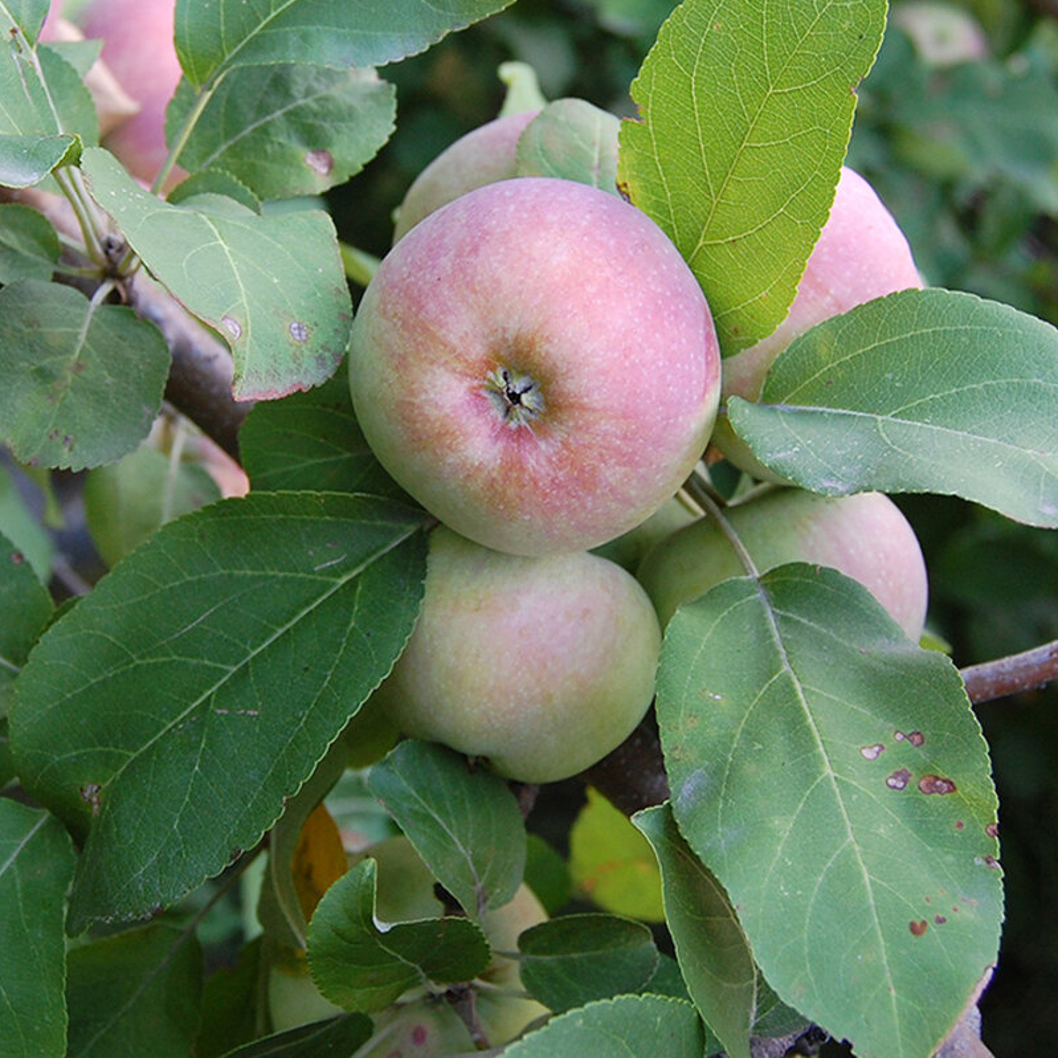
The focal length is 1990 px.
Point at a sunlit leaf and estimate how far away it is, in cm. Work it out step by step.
Pixel: (211, 682)
Edge pixels: (74, 916), (379, 501)
Size in pixels = sqrt((379 - 74)**2 + (916 - 501)**2) = 515 px
Real size ~ 9.1 cm
Depth = focal length * real size / size in pixels = 1990 * 9.1 / 515 = 35.2 cm
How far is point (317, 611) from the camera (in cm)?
35.6
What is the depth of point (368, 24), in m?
0.37
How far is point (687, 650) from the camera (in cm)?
33.9
